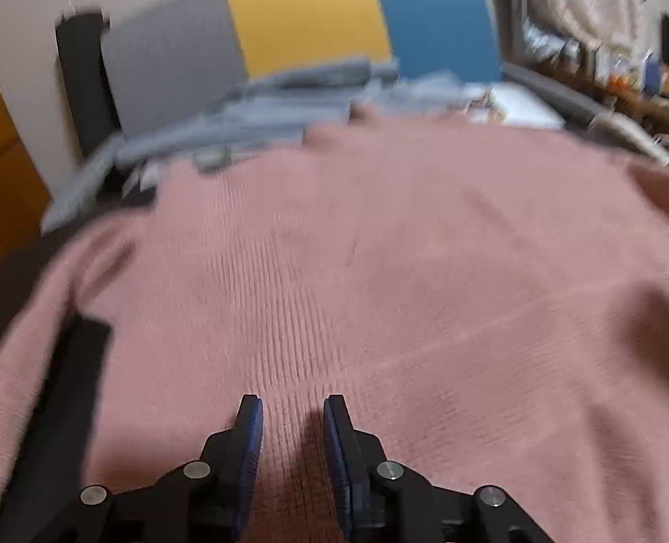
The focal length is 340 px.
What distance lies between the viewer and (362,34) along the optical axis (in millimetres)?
734

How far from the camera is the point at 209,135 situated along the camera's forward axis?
627 mm

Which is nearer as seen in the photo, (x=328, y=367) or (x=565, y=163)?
(x=328, y=367)

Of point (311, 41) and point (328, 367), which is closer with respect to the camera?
point (328, 367)

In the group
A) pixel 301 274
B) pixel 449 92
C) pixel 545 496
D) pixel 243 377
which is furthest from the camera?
pixel 449 92

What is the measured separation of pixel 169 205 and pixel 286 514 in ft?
0.765

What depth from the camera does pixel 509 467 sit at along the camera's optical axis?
0.343 feet

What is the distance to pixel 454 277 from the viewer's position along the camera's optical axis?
0.179 meters

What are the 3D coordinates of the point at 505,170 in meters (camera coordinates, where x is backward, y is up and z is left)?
(-0.270, 0.092, -0.152)

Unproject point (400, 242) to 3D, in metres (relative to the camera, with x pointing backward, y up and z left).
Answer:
(-0.203, 0.018, -0.040)

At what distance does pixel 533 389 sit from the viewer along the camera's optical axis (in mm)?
127

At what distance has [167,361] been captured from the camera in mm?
152

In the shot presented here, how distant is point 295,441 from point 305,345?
46 millimetres

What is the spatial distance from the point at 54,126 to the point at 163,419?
130.9 centimetres

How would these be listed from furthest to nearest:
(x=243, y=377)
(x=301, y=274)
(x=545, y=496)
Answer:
(x=301, y=274) → (x=243, y=377) → (x=545, y=496)

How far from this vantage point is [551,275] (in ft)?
0.569

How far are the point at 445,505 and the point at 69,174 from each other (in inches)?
56.40

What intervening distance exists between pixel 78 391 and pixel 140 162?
644 mm

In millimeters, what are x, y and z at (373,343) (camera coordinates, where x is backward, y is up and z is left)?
(-153, -32, -18)

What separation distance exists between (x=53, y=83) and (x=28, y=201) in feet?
1.469

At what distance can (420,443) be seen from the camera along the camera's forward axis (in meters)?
0.117

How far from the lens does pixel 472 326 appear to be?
0.507 ft

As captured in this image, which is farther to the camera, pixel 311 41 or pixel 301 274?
pixel 311 41
